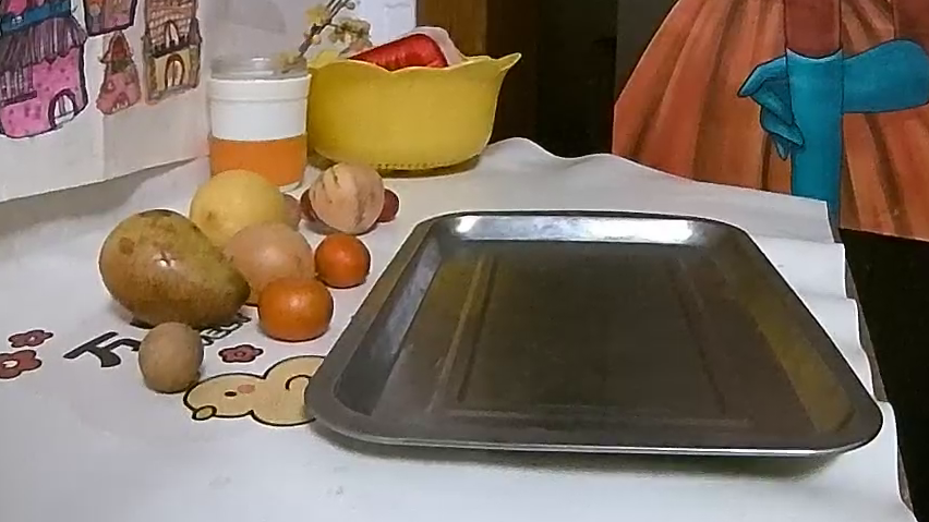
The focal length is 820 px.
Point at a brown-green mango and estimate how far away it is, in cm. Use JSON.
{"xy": [170, 281], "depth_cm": 35.1}
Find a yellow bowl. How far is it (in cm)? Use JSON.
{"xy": [410, 112], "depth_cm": 65.2}
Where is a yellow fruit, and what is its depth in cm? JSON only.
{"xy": [241, 205], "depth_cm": 43.1}
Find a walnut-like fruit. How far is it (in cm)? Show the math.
Pixel: (171, 359)
Opposite edges: (170, 323), (170, 392)
Apparent size = 392 − 323 = 69 px
Physical size ≈ 2.7 cm
Distance = focal length × physical size ÷ apparent size = 820 × 2.7 ÷ 69 = 32.1 cm
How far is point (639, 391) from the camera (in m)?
0.319
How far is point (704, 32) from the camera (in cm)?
91.6
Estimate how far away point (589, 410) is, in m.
0.304
